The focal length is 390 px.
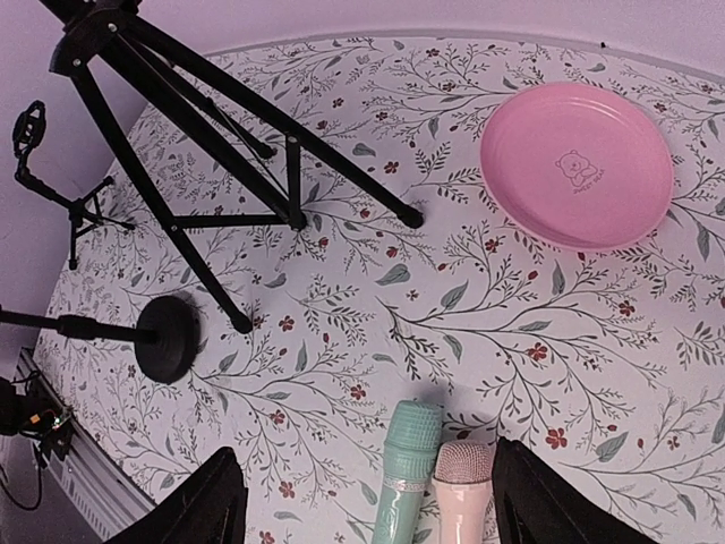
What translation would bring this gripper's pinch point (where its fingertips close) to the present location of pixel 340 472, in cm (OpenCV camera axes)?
(-2.3, 13.1, 22.4)

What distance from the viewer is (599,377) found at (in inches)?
10.69

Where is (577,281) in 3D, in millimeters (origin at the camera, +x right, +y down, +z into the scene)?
(188, 10, 305)

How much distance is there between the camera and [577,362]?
0.283m

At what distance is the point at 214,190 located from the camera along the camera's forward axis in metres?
0.500

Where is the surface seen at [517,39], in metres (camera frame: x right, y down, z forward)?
(0.202, -0.305, 0.420)

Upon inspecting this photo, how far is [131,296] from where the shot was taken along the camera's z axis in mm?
493

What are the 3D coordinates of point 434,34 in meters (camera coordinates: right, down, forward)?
(0.100, -0.332, 0.471)

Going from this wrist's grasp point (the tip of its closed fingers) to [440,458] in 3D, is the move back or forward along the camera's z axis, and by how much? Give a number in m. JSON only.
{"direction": "forward", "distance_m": 0.169}

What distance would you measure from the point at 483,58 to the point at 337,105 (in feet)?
0.659

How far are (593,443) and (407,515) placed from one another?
0.161m

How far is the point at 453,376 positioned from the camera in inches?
12.43

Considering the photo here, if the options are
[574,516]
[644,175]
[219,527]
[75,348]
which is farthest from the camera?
[75,348]

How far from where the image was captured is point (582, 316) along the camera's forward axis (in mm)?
293

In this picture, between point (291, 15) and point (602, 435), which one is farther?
point (291, 15)

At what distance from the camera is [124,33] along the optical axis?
17.0 cm

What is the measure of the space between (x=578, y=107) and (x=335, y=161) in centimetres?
27.2

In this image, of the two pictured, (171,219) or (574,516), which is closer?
(574,516)

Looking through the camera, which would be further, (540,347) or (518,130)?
(518,130)

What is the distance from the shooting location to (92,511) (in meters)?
0.392

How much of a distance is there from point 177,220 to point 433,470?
281mm

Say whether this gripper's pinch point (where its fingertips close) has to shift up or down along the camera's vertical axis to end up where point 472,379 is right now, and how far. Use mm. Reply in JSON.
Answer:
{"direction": "down", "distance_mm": 40}

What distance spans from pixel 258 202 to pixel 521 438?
1.269 feet

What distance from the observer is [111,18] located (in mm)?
155

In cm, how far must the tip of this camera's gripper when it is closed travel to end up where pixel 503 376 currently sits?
24.1

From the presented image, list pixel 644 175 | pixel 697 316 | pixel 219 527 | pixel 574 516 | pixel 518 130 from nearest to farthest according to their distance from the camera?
pixel 574 516, pixel 219 527, pixel 697 316, pixel 644 175, pixel 518 130

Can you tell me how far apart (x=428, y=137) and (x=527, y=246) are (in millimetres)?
166
